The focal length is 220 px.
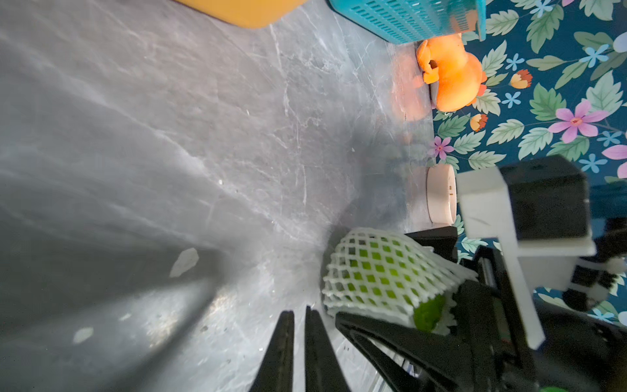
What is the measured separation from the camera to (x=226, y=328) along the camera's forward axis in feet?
0.359

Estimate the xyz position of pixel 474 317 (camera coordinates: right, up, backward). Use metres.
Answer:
(0.098, -0.064, -0.124)

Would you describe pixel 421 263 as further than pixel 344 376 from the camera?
Yes

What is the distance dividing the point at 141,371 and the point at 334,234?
0.462 ft

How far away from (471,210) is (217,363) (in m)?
0.150

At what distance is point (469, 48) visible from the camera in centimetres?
54.2

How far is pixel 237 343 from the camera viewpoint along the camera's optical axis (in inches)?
4.49

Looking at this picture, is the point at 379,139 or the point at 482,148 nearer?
the point at 379,139

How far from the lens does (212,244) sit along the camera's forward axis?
10.6cm

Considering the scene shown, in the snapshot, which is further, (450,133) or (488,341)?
(450,133)

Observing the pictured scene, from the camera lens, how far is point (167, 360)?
0.089 m

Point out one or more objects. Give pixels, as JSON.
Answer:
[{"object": "small round yellow-green custard apple", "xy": [428, 314]}, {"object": "white diamond-mesh foam net", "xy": [366, 257]}]

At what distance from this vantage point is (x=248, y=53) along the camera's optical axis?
0.419 feet

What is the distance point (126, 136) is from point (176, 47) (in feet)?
0.148

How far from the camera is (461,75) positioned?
0.481 metres

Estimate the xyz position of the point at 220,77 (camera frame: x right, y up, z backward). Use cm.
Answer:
(-4.3, 5.8, -11.3)

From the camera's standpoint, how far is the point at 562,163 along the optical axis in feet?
0.329

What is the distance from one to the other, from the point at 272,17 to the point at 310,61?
0.059m
